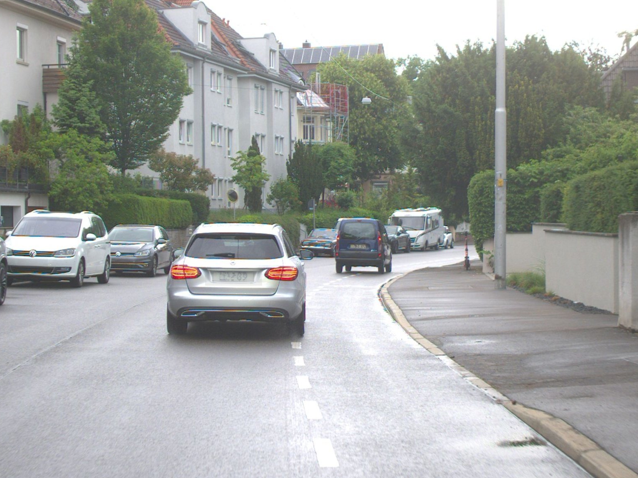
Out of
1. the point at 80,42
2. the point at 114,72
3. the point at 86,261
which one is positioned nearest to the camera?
the point at 86,261

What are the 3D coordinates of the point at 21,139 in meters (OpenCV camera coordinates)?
(-11.37, -3.78, 54.35)

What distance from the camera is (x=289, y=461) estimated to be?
28.2ft

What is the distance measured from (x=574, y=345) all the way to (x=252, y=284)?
388 cm

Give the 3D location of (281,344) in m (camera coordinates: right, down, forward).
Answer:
(-0.45, 1.24, 16.83)

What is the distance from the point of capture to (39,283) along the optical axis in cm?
2915

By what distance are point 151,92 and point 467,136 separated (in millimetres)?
12801

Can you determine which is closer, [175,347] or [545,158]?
[175,347]

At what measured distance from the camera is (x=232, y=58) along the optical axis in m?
75.4

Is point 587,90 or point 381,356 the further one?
point 587,90

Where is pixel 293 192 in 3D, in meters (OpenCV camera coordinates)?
(-1.37, -2.51, 78.36)

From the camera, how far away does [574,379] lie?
12.9 metres

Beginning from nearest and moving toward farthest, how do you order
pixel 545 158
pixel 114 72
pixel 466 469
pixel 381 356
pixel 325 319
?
1. pixel 466 469
2. pixel 381 356
3. pixel 325 319
4. pixel 545 158
5. pixel 114 72

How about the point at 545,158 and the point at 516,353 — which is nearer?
the point at 516,353

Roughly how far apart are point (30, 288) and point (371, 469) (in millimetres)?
19849

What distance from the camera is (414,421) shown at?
33.5 feet

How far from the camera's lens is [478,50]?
174 feet

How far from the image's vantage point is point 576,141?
50957 mm

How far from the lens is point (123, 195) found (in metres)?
53.8

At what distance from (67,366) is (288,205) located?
64.3 m

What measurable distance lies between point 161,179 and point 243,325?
167 feet

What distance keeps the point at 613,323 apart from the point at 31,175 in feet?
113

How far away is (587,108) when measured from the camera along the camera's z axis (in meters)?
50.5
